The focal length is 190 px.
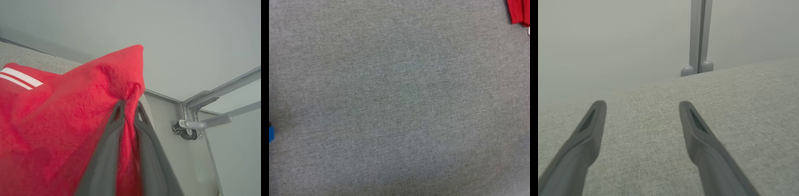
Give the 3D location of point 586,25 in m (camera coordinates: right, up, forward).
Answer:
(-0.196, 0.173, 0.435)

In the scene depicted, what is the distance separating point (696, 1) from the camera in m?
0.491

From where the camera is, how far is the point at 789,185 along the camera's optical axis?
0.400 ft

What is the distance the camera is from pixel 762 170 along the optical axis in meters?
0.132

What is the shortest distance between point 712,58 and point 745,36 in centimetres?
11.7

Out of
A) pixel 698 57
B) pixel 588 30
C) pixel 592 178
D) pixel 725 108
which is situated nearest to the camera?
pixel 592 178

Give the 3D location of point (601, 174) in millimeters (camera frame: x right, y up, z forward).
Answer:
(-49, -56, 135)

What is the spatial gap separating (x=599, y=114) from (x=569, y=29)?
1.419 ft

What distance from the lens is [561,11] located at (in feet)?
1.320

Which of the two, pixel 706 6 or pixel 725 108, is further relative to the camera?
pixel 706 6

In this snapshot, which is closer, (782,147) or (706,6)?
(782,147)

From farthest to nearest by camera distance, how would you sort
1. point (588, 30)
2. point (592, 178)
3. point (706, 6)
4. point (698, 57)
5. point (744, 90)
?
point (698, 57) → point (706, 6) → point (588, 30) → point (744, 90) → point (592, 178)

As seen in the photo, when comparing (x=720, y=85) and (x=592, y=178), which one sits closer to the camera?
(x=592, y=178)

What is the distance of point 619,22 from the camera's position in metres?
0.454

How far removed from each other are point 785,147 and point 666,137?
89 mm

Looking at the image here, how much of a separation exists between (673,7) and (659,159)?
0.431 meters

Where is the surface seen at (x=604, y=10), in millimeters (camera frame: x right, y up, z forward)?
(-151, 206, 430)

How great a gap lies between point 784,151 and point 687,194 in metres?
0.078

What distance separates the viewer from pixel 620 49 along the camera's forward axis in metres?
0.489

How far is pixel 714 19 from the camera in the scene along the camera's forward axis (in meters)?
0.540

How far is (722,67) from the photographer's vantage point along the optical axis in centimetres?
63.5

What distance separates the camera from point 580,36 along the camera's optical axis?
442mm
